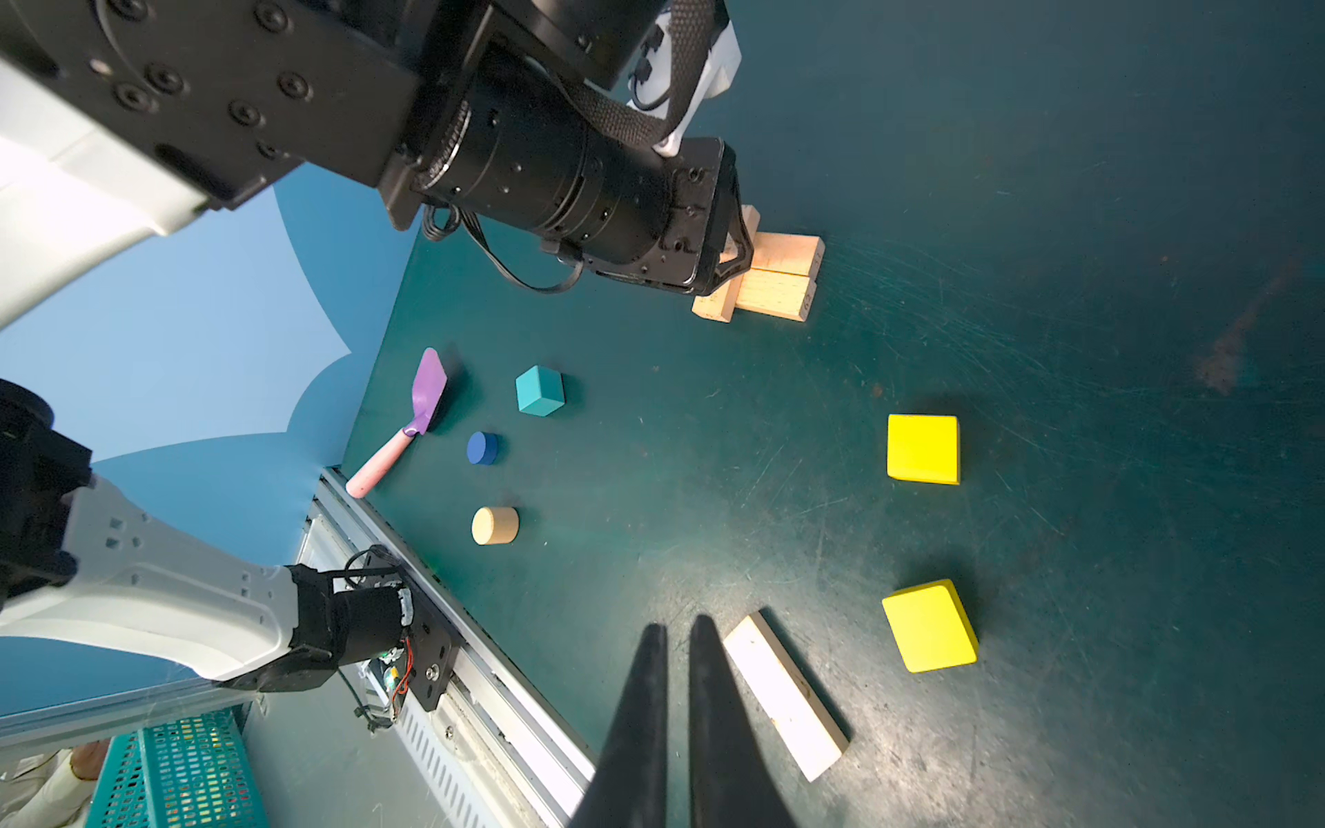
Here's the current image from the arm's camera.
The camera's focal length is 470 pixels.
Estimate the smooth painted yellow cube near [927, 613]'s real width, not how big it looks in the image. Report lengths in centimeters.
Roughly 3.2 cm.
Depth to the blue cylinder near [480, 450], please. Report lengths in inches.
About 18.0 in.
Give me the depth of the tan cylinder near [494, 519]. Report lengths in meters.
It's 0.407 m away.
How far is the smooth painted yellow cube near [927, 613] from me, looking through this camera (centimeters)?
Approximately 21.4 cm.
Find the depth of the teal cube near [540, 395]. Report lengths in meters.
The camera is 0.404 m from the teal cube near [540, 395].
